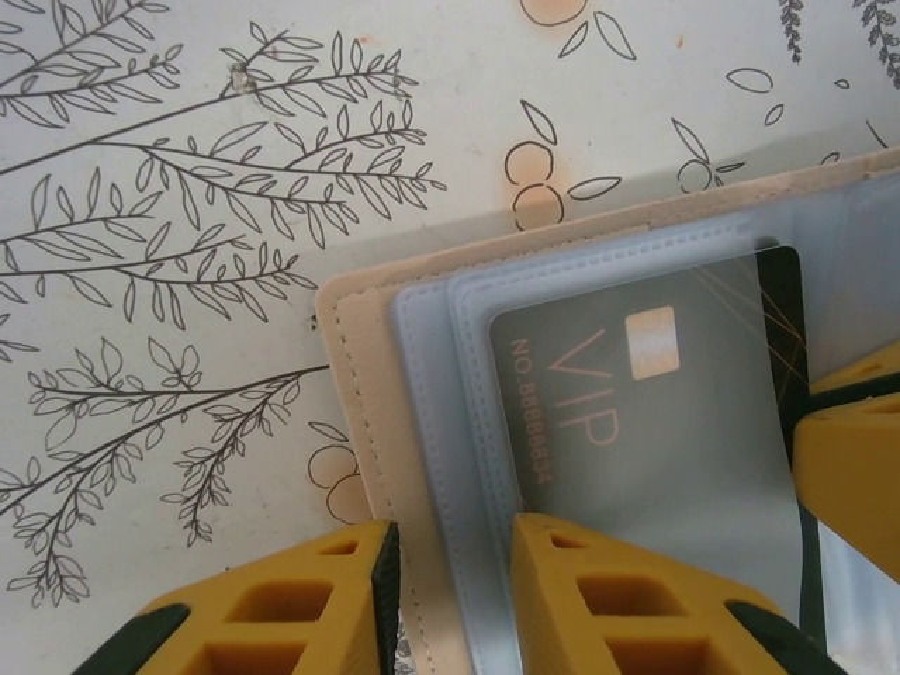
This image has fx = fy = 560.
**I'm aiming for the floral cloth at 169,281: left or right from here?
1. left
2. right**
1.

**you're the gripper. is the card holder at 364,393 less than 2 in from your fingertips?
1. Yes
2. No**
1.

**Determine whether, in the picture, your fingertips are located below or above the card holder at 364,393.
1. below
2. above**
1.

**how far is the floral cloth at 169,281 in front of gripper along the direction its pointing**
15 mm

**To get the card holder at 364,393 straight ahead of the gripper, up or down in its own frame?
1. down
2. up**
2.

